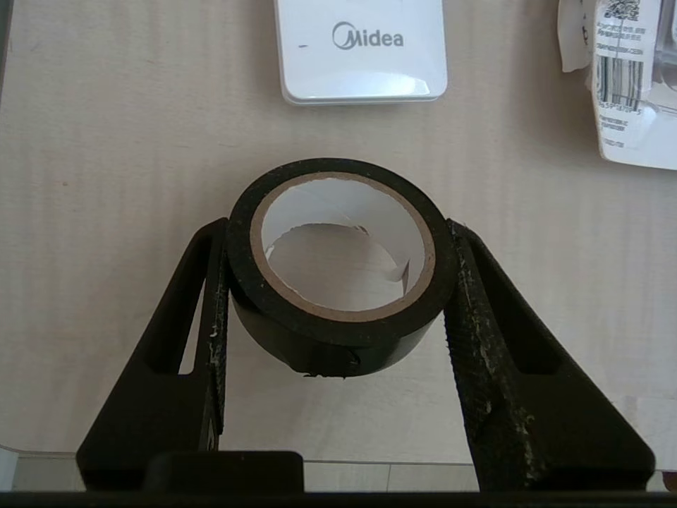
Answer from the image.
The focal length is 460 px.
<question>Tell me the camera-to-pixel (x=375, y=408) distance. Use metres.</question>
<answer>0.157 meters</answer>
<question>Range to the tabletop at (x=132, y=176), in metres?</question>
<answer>0.131 meters</answer>
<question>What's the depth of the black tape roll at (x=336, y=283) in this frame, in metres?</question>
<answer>0.151 meters</answer>
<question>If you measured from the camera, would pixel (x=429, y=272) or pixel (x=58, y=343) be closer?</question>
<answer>pixel (x=429, y=272)</answer>
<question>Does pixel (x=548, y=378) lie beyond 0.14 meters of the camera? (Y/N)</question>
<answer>N</answer>
